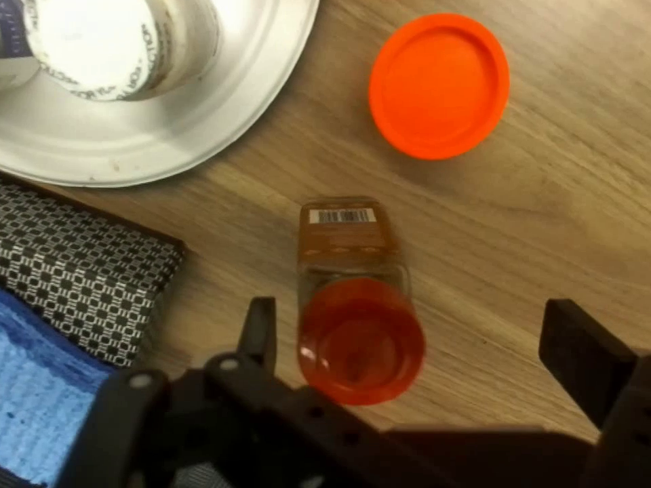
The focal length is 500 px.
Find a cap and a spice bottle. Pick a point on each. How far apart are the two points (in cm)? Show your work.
Cap: at (439, 83), depth ≈ 18.4 cm
Spice bottle: at (361, 346), depth ≈ 16.5 cm
Difference across the image ≈ 9.9 cm
Depth difference = 18.4 − 16.5 = 1.9 cm
Straight-line distance = √(difference across the image² + depth difference²) = √(9.9² + 1.9²) = 10.1 cm
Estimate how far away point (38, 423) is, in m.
0.217
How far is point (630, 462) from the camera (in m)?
0.078
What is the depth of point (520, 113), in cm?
23.9
